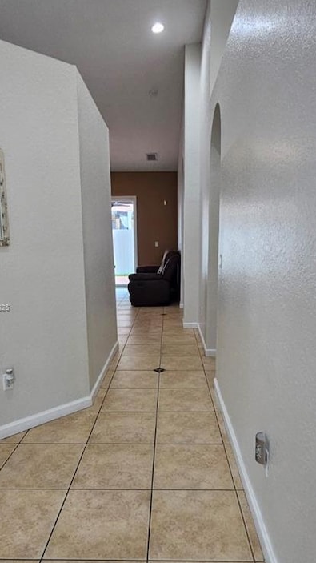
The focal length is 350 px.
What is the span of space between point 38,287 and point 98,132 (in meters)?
1.63

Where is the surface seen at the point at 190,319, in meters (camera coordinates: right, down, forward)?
(0.47, 0.57, 5.01)

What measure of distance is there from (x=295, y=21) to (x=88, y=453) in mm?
2161

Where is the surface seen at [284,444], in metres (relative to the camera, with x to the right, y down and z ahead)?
(0.41, 0.54, 1.12)

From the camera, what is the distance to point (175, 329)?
495cm

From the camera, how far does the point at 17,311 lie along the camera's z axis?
2.23 meters

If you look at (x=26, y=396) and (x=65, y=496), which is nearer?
(x=65, y=496)

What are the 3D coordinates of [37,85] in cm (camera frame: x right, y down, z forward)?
(-73, -117, 225)

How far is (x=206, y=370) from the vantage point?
3351mm

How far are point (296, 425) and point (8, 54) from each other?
7.84ft

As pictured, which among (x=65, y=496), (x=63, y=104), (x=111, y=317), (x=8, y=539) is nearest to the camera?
(x=8, y=539)

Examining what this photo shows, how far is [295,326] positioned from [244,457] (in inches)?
39.9

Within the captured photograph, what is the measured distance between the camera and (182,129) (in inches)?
232

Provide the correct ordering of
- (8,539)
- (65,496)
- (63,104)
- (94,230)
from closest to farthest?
(8,539) → (65,496) → (63,104) → (94,230)

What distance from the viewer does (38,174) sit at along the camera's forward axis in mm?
2282

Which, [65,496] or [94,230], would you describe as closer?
[65,496]

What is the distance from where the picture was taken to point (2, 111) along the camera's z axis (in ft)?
6.95

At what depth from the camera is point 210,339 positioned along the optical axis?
367 centimetres

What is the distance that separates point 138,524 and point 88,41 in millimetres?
4910

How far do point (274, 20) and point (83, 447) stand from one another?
2233 mm

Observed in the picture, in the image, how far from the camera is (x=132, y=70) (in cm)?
516

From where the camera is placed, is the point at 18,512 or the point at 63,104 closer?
the point at 18,512

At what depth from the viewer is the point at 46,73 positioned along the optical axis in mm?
2278
